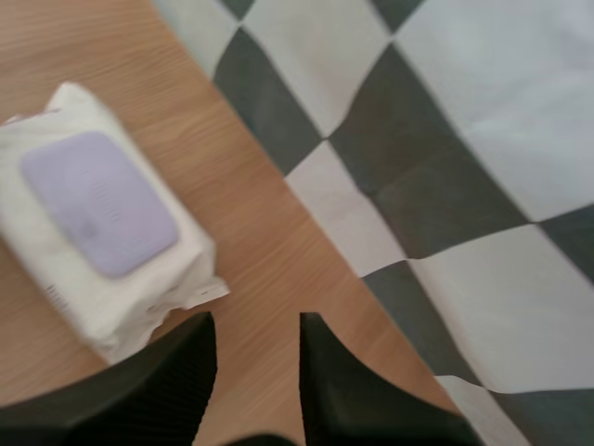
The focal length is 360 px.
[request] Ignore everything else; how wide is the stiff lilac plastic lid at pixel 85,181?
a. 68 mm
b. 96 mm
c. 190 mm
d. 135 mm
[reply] a.
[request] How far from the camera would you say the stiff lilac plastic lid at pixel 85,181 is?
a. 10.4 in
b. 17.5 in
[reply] a.
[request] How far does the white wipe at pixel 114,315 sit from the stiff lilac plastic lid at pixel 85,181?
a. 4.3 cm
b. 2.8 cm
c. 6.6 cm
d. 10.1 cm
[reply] d.
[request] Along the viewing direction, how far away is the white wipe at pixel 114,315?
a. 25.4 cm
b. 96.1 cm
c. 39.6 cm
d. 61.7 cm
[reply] a.
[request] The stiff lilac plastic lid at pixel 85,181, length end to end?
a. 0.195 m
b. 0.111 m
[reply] b.
